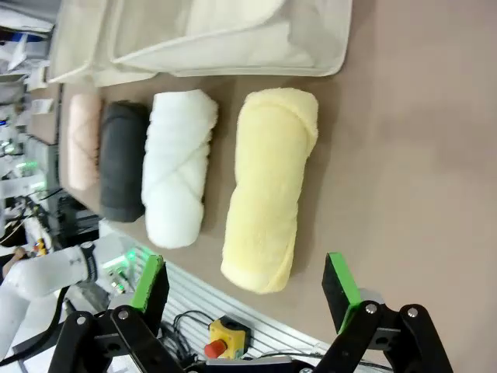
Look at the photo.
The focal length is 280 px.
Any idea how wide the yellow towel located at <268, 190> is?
About 66 millimetres, judging by the image.
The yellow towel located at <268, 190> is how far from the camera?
268 millimetres from the camera.
